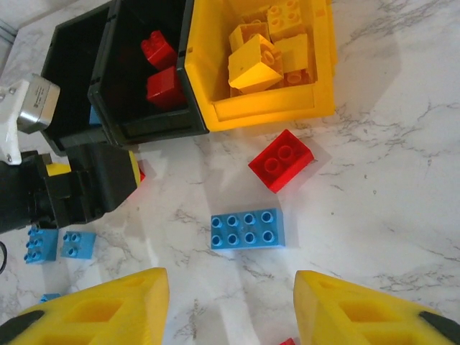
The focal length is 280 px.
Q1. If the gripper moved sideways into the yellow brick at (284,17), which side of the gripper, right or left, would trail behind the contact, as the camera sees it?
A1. left

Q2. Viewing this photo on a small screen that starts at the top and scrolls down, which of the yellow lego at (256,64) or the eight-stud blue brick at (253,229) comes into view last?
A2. the eight-stud blue brick

